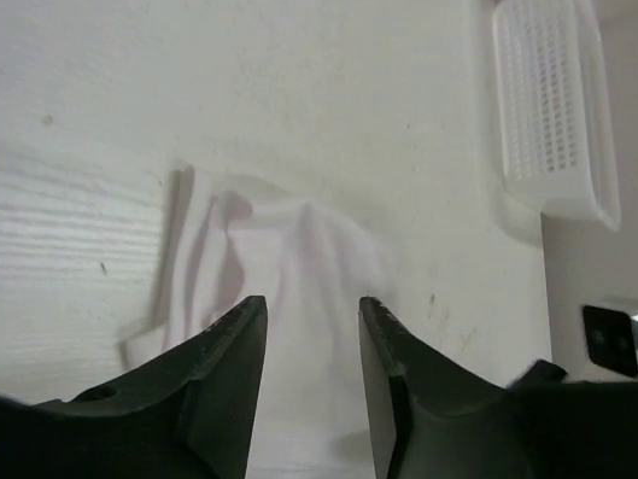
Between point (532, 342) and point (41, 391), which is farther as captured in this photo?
point (532, 342)

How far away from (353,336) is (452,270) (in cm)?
17.8

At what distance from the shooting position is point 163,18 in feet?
0.804

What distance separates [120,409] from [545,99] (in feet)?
2.077

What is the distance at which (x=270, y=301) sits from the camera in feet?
0.907

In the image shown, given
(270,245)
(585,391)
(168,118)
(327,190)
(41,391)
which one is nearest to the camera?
(585,391)

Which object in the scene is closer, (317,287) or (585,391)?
(585,391)

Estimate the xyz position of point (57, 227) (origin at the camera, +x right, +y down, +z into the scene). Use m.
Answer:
(-0.107, -0.005, 0.193)

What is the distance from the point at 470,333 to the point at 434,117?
226 millimetres

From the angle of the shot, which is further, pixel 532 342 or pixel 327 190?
pixel 532 342

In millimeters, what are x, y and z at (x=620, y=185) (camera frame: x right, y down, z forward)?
(468, -84, 721)

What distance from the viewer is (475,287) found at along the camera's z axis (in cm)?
50.9

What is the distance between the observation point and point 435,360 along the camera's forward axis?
0.090 metres

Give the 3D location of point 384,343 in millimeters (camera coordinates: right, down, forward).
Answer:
(14, 22, 100)

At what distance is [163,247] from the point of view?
0.229 metres

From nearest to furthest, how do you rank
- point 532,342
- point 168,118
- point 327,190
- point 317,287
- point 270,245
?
point 168,118, point 270,245, point 317,287, point 327,190, point 532,342

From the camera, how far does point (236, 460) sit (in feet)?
0.344

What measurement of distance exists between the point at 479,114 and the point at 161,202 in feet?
1.513

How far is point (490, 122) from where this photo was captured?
1.982 feet

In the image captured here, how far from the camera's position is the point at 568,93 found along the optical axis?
21.89 inches

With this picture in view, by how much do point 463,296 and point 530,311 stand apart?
0.220 m

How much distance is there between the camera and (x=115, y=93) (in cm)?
22.0

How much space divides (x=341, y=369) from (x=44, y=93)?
0.233 meters
